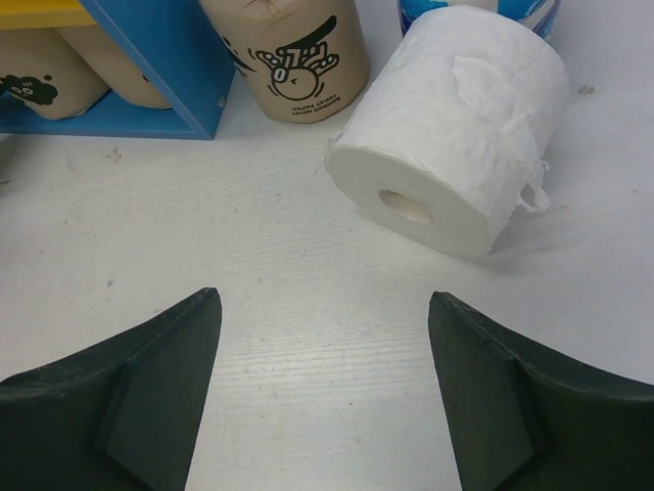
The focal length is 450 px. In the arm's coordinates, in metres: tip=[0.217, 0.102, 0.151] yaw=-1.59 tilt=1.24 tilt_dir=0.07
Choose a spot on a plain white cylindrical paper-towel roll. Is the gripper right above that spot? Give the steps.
Plain white cylindrical paper-towel roll: at (438, 147)
Where the gripper would land: (381, 352)
Offset right in the picture ≈ 0.044 m
Offset up in the picture ≈ 0.084 m
Picture right, in the arm's axes = (cos(yaw), sin(yaw)) = (cos(-1.59), sin(-1.59)) = (-0.019, -1.000)
Picture up, in the arm's axes = (-sin(yaw), cos(yaw)) = (1.000, -0.019)
Move = offset right × picture right + offset up × picture up = 0.044 × (-0.019, -1.000) + 0.084 × (1.000, -0.019) = (0.083, -0.046) m
Target = tip + move = (0.217, 0.102) + (0.083, -0.046) = (0.300, 0.056) m
Length of the move = √(0.083² + (-0.046)²) = 0.095 m
Lined up (within 0.02 m)? 0.095 ≥ 0.02, so no
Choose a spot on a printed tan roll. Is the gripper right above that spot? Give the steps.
Printed tan roll: at (294, 41)
Where the gripper would land: (381, 352)
Offset right in the picture ≈ -0.039 m
Offset up in the picture ≈ 0.190 m
Picture right, in the arm's axes = (cos(yaw), sin(yaw)) = (cos(-1.59), sin(-1.59)) = (-0.019, -1.000)
Picture up, in the arm's axes = (-sin(yaw), cos(yaw)) = (1.000, -0.019)
Move = offset right × picture right + offset up × picture up = -0.039 × (-0.019, -1.000) + 0.190 × (1.000, -0.019) = (0.191, 0.035) m
Target = tip + move = (0.217, 0.102) + (0.191, 0.035) = (0.408, 0.137) m
Length of the move = √(0.191² + 0.035²) = 0.194 m
Lined up (within 0.02 m)? 0.194 ≥ 0.02, so no
